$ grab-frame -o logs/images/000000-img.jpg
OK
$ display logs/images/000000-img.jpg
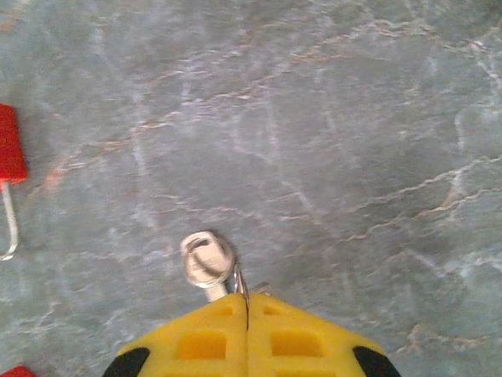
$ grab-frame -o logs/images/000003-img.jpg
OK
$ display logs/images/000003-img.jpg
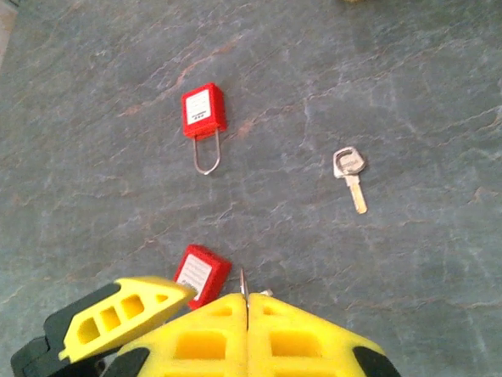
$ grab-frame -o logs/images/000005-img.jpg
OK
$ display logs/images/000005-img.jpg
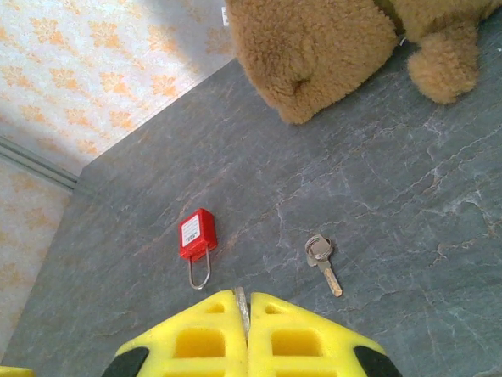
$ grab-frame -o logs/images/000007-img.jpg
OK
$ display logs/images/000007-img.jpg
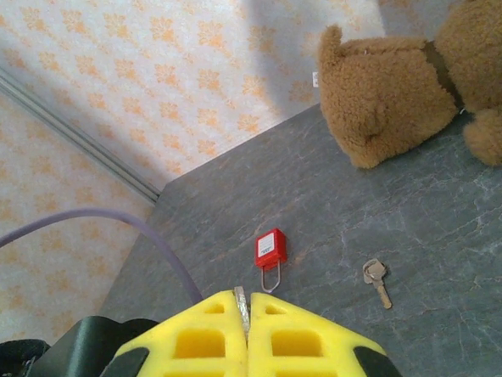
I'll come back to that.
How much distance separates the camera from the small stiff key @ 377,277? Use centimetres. 32.1 cm.
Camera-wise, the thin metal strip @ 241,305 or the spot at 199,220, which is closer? The thin metal strip @ 241,305.
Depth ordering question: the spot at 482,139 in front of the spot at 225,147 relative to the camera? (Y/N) Y.
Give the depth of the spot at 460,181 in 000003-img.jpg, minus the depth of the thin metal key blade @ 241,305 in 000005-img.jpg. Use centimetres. 13.9 cm.
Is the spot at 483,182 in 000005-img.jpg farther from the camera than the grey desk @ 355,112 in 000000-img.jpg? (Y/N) Y.
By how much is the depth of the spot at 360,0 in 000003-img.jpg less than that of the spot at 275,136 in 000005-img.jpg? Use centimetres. 9.0 cm.
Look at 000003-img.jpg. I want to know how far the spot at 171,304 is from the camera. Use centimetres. 16.4 cm.
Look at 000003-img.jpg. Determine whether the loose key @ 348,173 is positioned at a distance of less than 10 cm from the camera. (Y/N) N.
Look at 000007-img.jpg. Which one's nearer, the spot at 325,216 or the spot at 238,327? The spot at 238,327.
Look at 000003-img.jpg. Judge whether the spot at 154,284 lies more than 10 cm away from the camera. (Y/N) Y.
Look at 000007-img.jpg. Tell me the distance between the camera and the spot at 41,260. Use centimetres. 74.4 cm.
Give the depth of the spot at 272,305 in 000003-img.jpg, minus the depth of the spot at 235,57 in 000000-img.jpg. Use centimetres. -6.0 cm.
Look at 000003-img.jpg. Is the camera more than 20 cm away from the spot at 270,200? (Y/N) Y.
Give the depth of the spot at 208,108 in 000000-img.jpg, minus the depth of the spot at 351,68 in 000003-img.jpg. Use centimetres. -12.8 cm.
